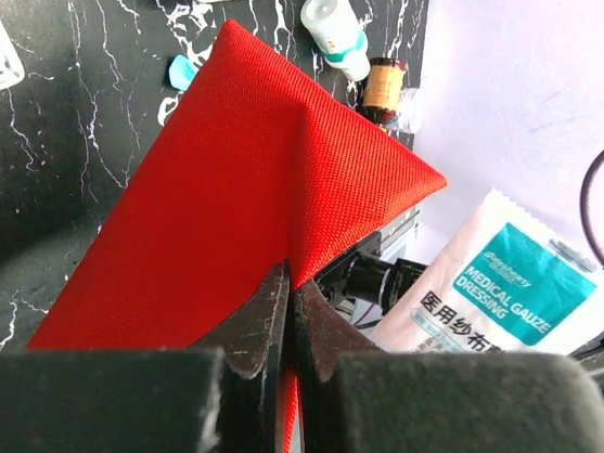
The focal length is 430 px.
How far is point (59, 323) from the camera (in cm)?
19.1
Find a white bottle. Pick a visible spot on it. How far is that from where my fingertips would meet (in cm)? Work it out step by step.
Where the fingertips would meet: at (290, 271), depth ≈ 14.9 cm
White bottle: at (329, 16), depth ≈ 37.9 cm
Ahead = object depth − fingertip depth = 37.9 − 14.9 = 23.0 cm
Right of the fingertips ≈ 3.2 cm
Down from the fingertips ≈ -19.9 cm
Total distance = √(ahead² + right² + down²) = √(23.0² + 3.2² + (-19.9)²) = 30.6 cm
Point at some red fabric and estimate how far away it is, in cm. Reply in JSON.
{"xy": [264, 173], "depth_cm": 15.7}
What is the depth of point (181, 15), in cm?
28.9
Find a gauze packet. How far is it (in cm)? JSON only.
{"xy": [504, 287], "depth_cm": 15.4}
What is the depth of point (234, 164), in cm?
16.2
